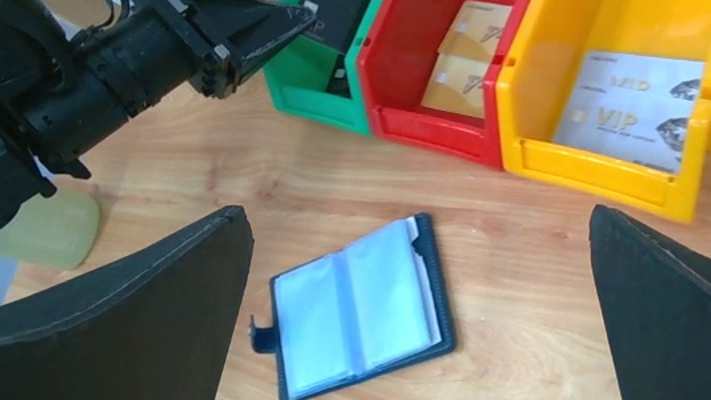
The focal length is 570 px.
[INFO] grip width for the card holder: 99 mm.
